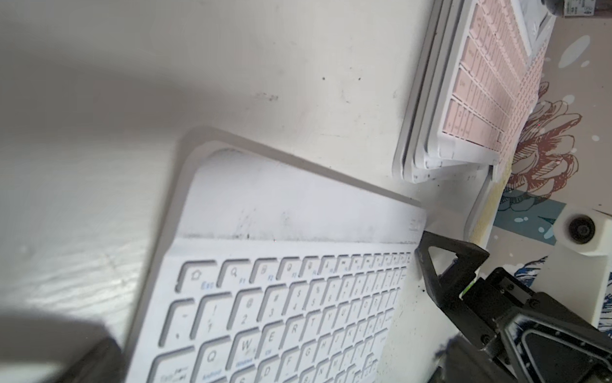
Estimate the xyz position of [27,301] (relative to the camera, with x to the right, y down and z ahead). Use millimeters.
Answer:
(-62, 23, 70)

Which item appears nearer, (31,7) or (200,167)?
(31,7)

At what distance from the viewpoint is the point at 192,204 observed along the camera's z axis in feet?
0.296

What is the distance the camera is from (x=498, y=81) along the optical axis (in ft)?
0.918

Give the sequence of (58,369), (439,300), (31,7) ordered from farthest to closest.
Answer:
(439,300) > (58,369) > (31,7)

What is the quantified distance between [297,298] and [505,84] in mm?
286

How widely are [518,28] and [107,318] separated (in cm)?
35.2

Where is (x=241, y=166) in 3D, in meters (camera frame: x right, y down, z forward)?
(-0.020, -0.007, 0.099)

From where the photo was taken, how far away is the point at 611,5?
0.360m

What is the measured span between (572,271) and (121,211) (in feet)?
1.035

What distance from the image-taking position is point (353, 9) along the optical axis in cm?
13.3

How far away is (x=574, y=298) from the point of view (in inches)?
10.58

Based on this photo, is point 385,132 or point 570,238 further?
point 570,238

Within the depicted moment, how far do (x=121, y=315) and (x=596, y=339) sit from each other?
0.253 metres

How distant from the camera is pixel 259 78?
105 millimetres

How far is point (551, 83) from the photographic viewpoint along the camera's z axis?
0.714 meters

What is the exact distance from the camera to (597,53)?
26.35 inches

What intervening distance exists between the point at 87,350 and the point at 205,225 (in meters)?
0.043

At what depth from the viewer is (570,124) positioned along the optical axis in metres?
0.701

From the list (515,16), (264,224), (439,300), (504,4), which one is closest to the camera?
(264,224)

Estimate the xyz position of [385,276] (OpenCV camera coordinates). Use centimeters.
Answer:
(5.0, 5.0, 22.1)

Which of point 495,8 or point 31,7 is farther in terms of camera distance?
point 495,8

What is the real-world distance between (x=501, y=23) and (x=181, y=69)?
23.6 centimetres
